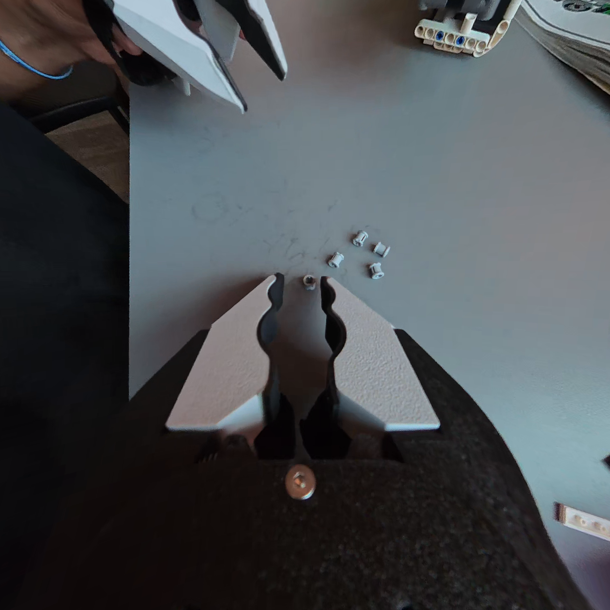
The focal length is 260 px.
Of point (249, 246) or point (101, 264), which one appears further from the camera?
point (101, 264)

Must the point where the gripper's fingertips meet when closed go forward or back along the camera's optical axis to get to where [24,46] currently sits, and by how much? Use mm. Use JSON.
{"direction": "forward", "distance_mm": 54}

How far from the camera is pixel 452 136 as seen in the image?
0.186 meters

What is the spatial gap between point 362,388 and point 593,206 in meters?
0.210

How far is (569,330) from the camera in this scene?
143 mm

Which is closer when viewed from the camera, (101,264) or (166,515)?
(166,515)

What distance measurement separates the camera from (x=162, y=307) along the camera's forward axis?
0.531 ft

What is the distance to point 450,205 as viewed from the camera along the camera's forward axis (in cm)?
17.1

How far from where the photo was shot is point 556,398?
134 mm

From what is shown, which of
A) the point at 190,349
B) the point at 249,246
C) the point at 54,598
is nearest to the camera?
the point at 54,598

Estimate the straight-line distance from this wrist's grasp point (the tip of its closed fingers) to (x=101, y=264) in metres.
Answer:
0.175

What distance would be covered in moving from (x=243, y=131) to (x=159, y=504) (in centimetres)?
23.2

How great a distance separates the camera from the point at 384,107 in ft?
0.651

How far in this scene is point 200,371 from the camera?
7.8 centimetres

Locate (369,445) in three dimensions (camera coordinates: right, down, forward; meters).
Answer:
(0.015, 0.032, 0.058)

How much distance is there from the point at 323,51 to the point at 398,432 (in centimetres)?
29.5

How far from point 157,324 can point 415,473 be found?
0.158 metres

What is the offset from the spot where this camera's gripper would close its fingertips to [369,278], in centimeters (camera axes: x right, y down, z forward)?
(4.1, -0.2, 0.7)

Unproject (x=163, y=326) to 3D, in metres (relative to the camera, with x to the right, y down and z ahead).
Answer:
(-0.087, 0.013, 0.158)

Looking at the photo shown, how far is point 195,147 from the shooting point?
0.198m

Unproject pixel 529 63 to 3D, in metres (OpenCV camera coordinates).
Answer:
(0.177, -0.190, 0.202)

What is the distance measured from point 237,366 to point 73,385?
143 millimetres

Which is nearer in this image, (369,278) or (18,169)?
(369,278)

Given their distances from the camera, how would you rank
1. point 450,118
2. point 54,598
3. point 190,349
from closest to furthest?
1. point 54,598
2. point 190,349
3. point 450,118

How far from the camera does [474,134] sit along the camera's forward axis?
7.31 inches

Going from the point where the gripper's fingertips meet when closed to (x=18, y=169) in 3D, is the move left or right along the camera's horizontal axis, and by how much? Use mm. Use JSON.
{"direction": "left", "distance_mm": 205}

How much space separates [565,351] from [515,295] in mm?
38
